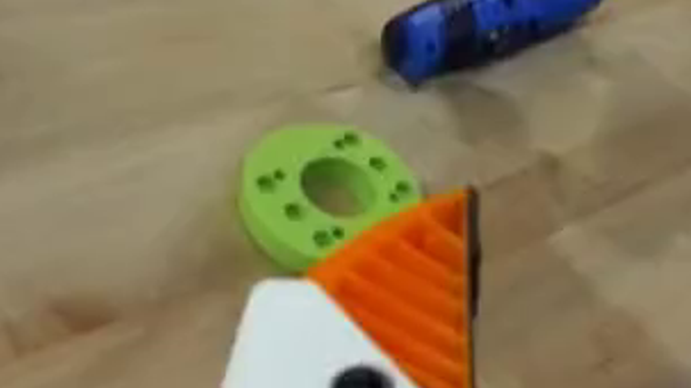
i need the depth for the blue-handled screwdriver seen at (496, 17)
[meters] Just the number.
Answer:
0.513
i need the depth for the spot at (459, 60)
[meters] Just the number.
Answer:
0.508
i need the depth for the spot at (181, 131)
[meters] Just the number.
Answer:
0.428
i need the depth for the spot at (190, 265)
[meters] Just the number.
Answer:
0.378
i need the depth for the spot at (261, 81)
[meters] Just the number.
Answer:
0.469
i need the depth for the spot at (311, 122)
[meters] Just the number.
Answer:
0.459
